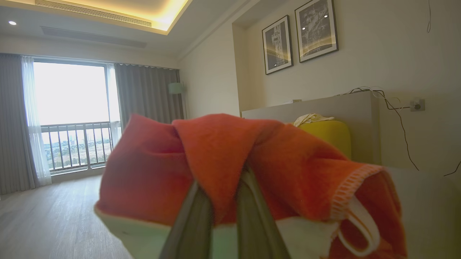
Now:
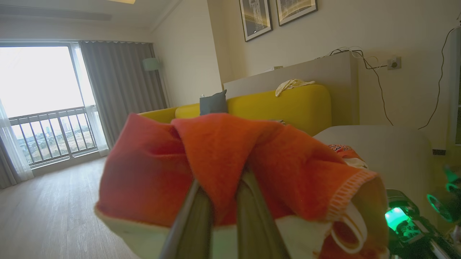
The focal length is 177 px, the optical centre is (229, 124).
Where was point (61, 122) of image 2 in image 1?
[86, 134]
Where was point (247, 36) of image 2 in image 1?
[268, 70]
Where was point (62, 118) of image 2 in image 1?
[87, 130]
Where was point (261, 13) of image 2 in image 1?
[282, 49]
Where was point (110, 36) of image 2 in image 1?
[143, 61]
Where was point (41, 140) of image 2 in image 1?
[65, 148]
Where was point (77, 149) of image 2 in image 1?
[96, 160]
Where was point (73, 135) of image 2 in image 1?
[94, 146]
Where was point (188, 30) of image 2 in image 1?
[213, 60]
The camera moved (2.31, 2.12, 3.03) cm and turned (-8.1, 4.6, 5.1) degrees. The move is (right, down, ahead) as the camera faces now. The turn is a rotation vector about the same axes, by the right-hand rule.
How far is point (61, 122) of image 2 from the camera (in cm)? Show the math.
In image 1: (86, 134)
Lens distortion: too large to triangulate
Estimated depth ≈ 247.4 cm
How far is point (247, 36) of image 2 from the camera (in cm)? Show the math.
In image 1: (268, 70)
Lens distortion: small
Without the rotation = (268, 70) rotated by (8.1, -4.6, -5.1) degrees = (249, 39)
Parallax in y = 39 − 36 = 3 px, too small to triangulate
Estimated depth ≈ 212.7 cm
